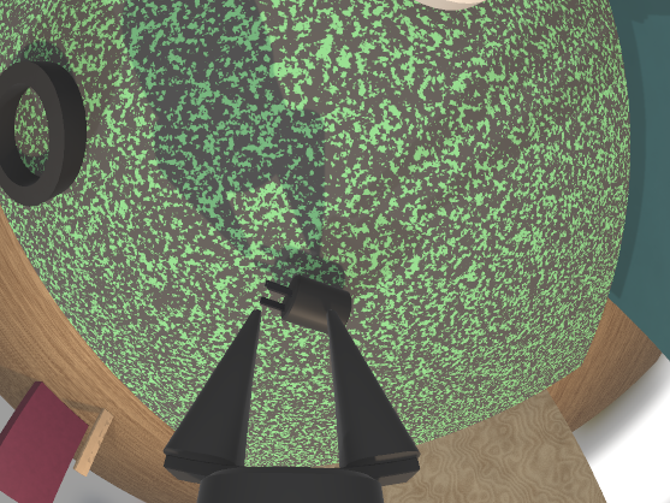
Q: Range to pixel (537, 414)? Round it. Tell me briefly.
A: In camera coordinates, pixel (537, 414) has a depth of 45 cm.
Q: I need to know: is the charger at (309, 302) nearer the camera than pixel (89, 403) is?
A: Yes.
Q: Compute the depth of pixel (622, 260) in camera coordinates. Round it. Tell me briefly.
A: The z-distance from the camera to pixel (622, 260) is 37 cm.
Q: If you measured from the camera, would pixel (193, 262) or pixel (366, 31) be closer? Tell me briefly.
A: The nearer to the camera, of pixel (193, 262) and pixel (366, 31), is pixel (366, 31).
